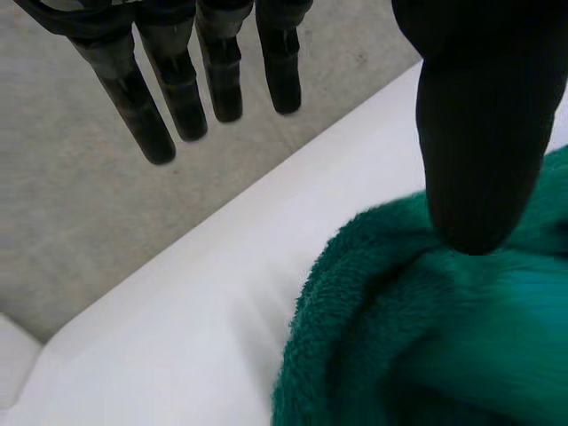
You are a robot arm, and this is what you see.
> At what distance from the camera does the spot at pixel (115, 405) appear?
Roughly 12.4 inches
> At what distance from the camera does the spot at pixel (213, 242) appear?
Roughly 20.3 inches
> At what distance from the camera does the spot at pixel (82, 222) appear?
Roughly 22.7 inches
> At what distance from the camera does the spot at pixel (35, 189) appear?
Roughly 21.3 inches
> At what distance from the camera does the spot at pixel (330, 181) appear?
Roughly 18.1 inches
> At what distance from the camera does the spot at pixel (311, 181) appear?
Roughly 19.6 inches
> Can you measure the spot at pixel (330, 181) to the spot at pixel (213, 242)?
Roughly 7.7 inches
> Distance of the spot at pixel (50, 269) from the lens?
Roughly 22.6 inches
